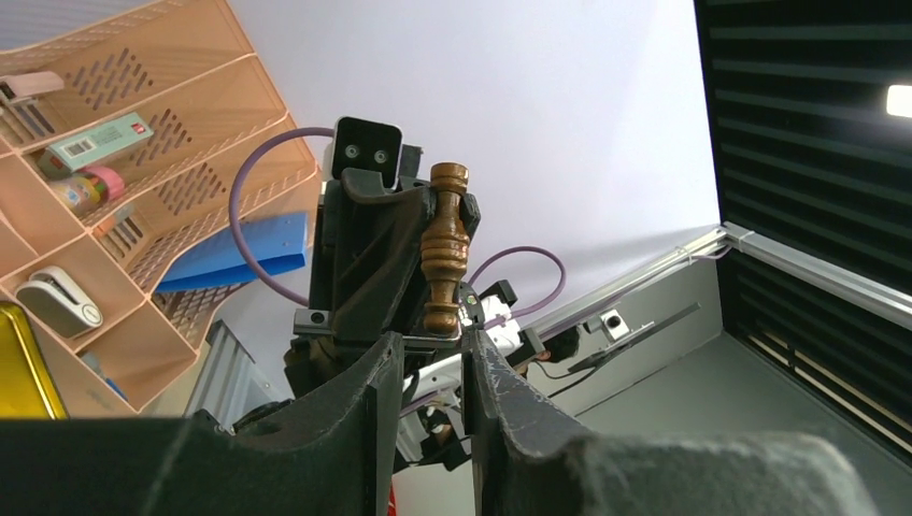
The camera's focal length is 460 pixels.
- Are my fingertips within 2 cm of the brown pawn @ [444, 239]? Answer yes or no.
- No
